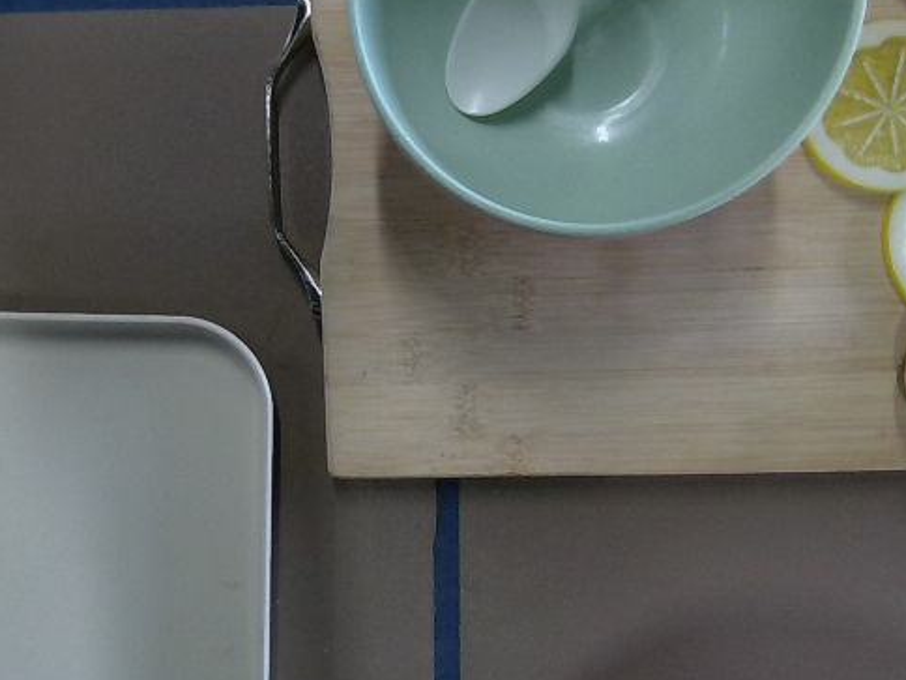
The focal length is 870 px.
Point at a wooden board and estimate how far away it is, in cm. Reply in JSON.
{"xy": [601, 368], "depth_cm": 31.3}
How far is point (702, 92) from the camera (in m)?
0.27
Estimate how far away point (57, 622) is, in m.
0.34
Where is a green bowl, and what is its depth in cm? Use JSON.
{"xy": [639, 126], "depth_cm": 28.1}
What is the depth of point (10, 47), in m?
0.33
